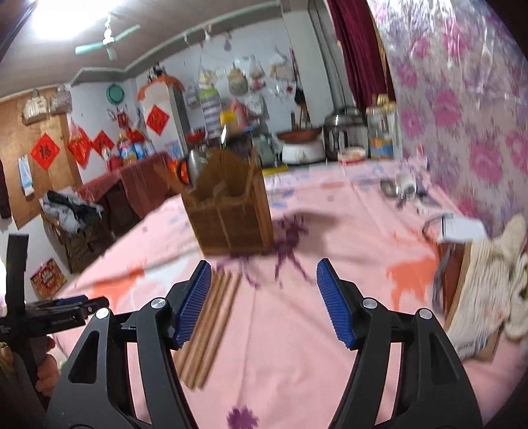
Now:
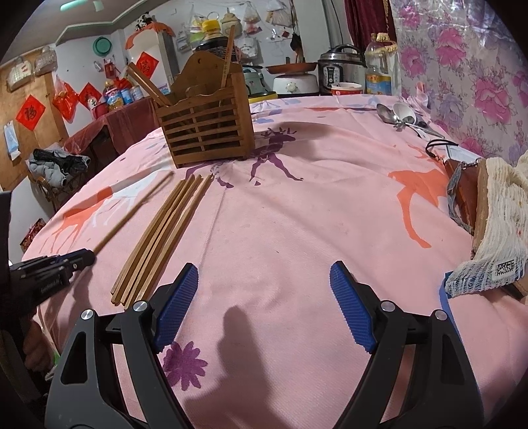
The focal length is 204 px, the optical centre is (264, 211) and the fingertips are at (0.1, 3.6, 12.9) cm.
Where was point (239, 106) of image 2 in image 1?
[261, 211]
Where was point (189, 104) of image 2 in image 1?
[216, 207]
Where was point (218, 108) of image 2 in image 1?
[242, 212]
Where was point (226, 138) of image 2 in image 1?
[250, 238]
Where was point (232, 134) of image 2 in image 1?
[255, 235]
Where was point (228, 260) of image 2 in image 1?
[266, 352]
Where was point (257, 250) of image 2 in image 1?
[287, 346]
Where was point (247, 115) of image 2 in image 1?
[267, 216]
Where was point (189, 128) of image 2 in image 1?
[217, 226]
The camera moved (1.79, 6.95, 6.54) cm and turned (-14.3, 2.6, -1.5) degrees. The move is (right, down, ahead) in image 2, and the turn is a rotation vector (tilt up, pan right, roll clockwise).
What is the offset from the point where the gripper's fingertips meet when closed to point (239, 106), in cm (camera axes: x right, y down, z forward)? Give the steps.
Same point in image 1: (261, 211)
Lens distortion: too large to triangulate
Depth by eye ≈ 27.2 cm
Right of the camera ≈ -3.6 cm
Down from the camera ≈ -15.5 cm
Offset = (right, down, depth) - fingertips = (-3.6, -15.5, 27.2) - (0.1, 3.6, 12.9) = (-3.7, -19.1, 14.3) cm
Is that point where the fingertips would close? no
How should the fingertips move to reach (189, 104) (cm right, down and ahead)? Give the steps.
Same point in image 1: (216, 207)
Lens distortion: too large to triangulate
Depth by eye ≈ 26.7 cm
Right of the camera ≈ -11.5 cm
Down from the camera ≈ -16.4 cm
Offset = (right, down, depth) - fingertips = (-11.5, -16.4, 26.7) - (0.1, 3.6, 12.9) = (-11.6, -20.0, 13.8) cm
Is that point where the fingertips would close? no
